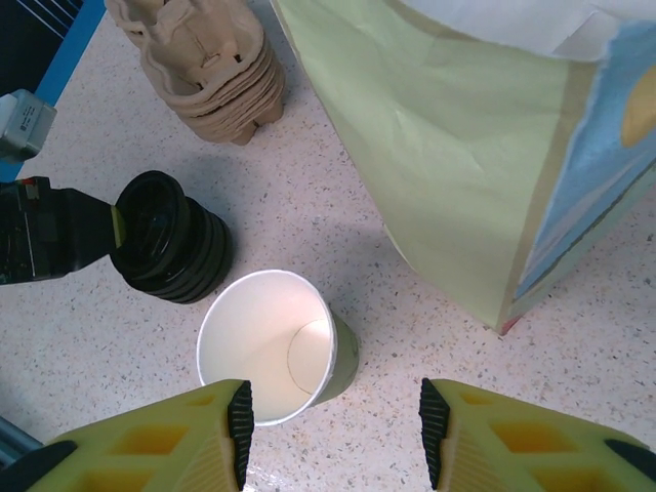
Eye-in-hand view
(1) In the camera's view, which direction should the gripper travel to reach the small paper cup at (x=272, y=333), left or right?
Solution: left
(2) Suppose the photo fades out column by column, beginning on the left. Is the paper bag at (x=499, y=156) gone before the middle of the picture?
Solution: no
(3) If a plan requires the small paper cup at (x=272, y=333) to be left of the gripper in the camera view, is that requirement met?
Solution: yes
